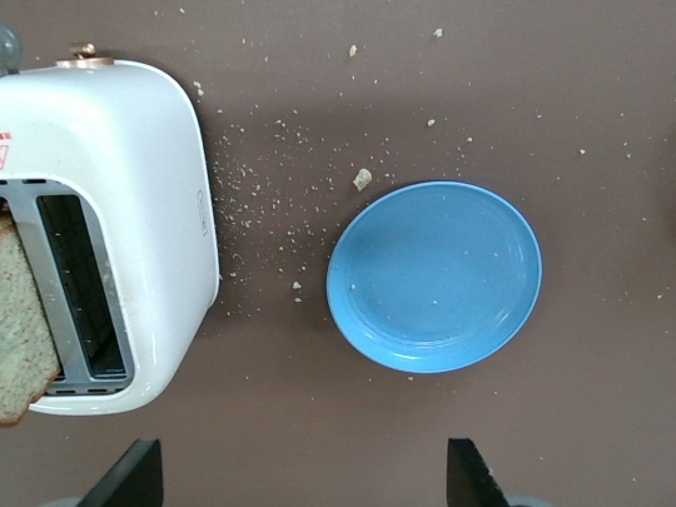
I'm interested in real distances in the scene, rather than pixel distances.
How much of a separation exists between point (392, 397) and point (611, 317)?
0.241 meters

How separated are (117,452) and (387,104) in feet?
1.609

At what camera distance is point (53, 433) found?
1.788ft

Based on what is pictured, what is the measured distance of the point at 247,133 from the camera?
41.3 cm

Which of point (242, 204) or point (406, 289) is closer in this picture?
point (242, 204)

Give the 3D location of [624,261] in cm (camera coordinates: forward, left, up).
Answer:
(46.5, -27.6, -0.7)

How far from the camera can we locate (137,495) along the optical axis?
130 mm

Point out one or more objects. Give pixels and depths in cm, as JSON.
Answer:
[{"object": "toaster", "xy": [120, 162], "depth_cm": 26.9}]

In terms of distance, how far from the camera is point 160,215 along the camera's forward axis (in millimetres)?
308

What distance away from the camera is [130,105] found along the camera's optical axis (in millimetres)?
292

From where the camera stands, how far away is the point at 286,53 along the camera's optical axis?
0.389 meters

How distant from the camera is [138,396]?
0.323 meters

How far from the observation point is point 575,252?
46.1 centimetres

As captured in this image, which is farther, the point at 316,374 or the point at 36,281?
the point at 316,374

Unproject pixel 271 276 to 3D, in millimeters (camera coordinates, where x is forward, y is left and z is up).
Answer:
(467, 64, -22)

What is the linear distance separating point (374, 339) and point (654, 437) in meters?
0.365

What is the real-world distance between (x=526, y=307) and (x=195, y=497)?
45.4cm

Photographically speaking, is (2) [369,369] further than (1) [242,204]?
Yes
